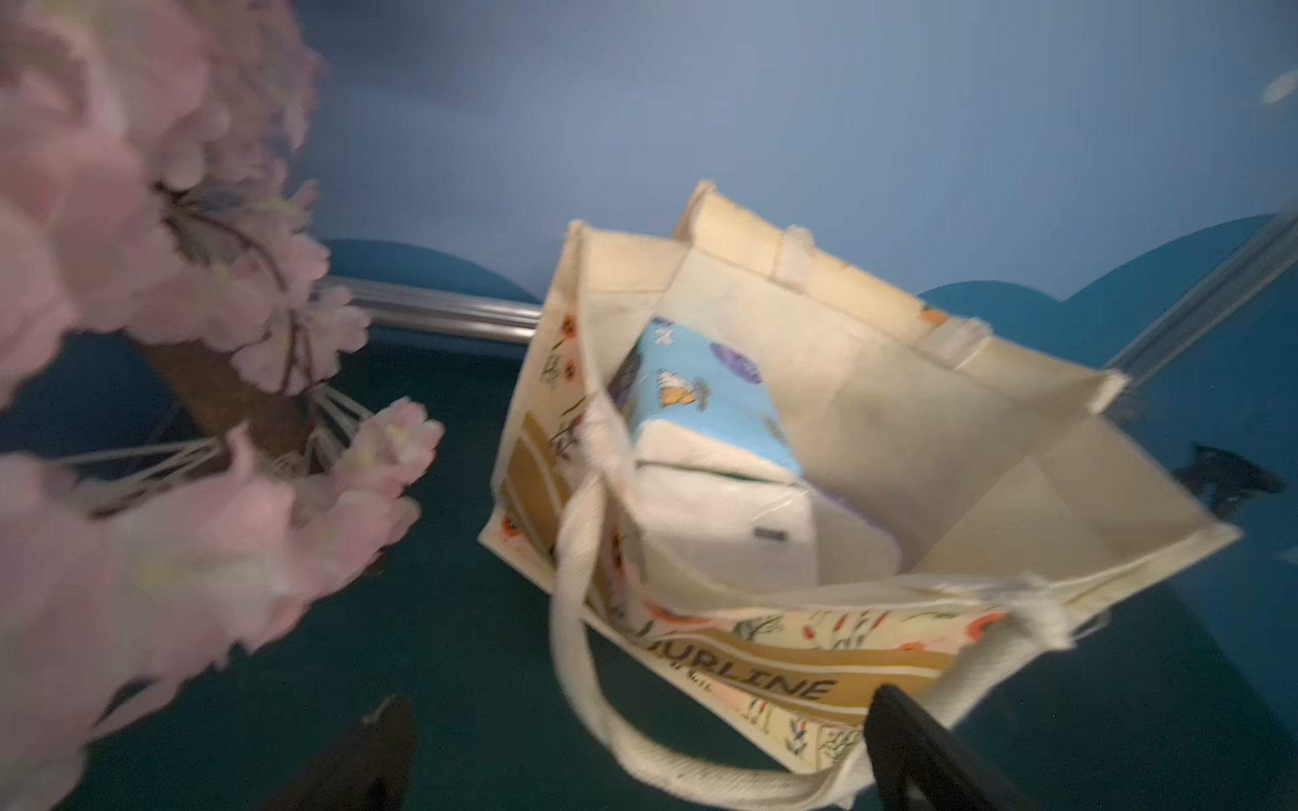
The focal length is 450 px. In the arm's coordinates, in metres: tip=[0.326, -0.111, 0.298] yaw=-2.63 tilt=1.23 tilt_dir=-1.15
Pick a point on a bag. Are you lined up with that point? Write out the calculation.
Bag: pixel (948, 429)
Spot straight below the gripper: below the picture
Gap right in the picture ≈ 0.221 m
Gap up in the picture ≈ 0.169 m
Picture right, in the arm's axes = (cos(yaw), sin(yaw)) = (cos(-2.63), sin(-2.63)) = (-0.872, -0.490)
Picture up, in the arm's axes = (-sin(yaw), cos(yaw)) = (0.490, -0.872)
Move = gap right * picture right + gap up * picture up = 0.221 * (-0.872, -0.490) + 0.169 * (0.490, -0.872) = (-0.110, -0.256) m
New position = tip + move = (0.326, -0.111) + (-0.110, -0.256) = (0.216, -0.367) m
Length of the move = sqrt((-0.110)^2 + (-0.256)^2) = 0.279 m
Lined up (within 0.02 m)? 0.279 >= 0.02, so no
